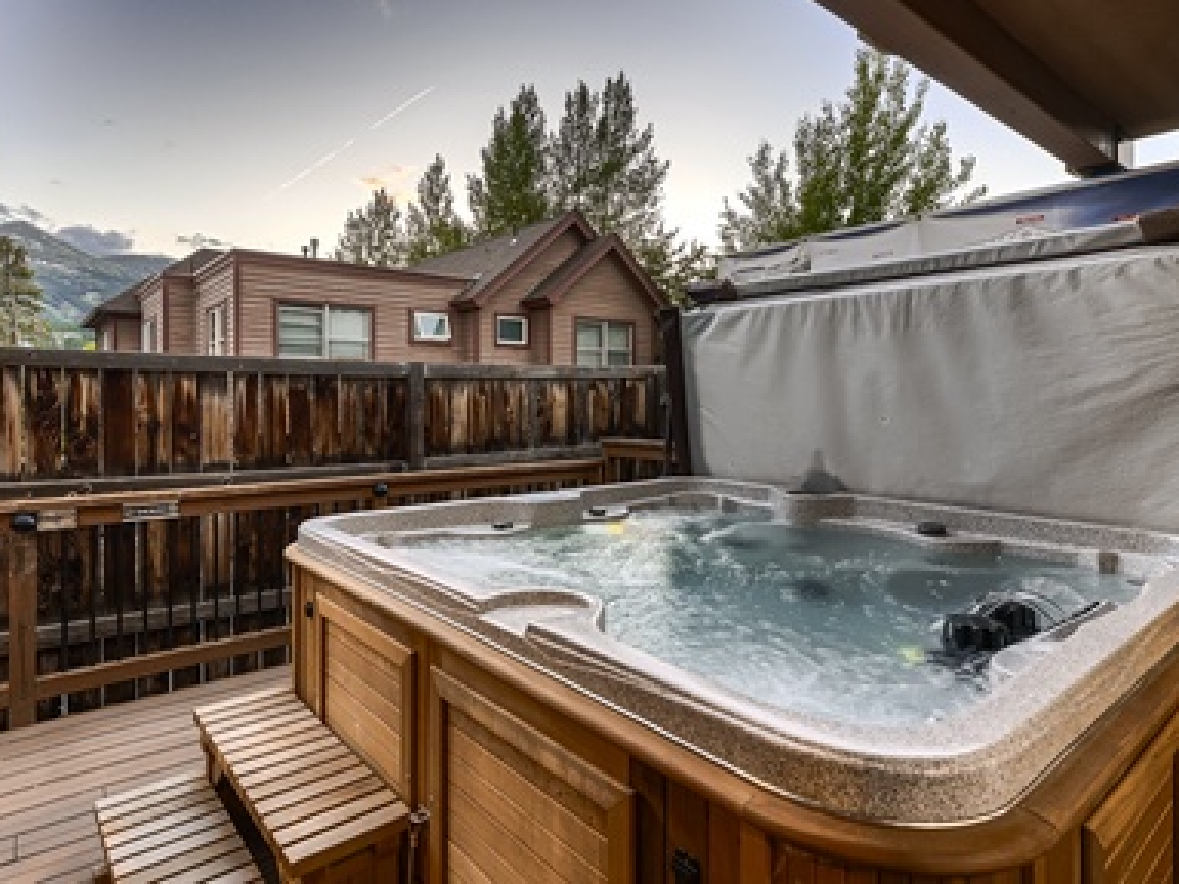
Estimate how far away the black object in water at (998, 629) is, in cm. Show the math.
Opposite edges: (933, 658), (1055, 603)
Real span ≈ 36.7 cm
Apparent span = √((1055 - 933)² + (658 - 603)²) = 134 px
Focal length ≈ 690 px
Distance from the camera = focal length · real span / apparent span = 690 · 36.7 / 134 = 189.0 cm
